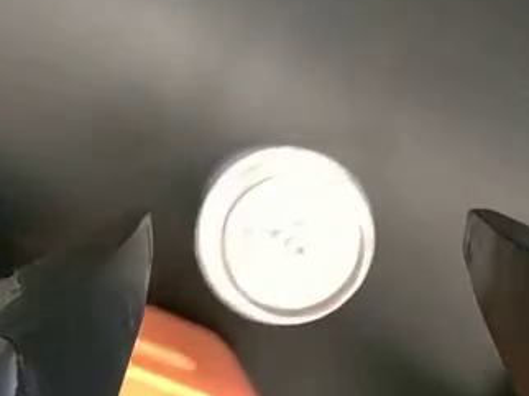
forward distance from fingertips along the tool axis to the can = 0.07 m
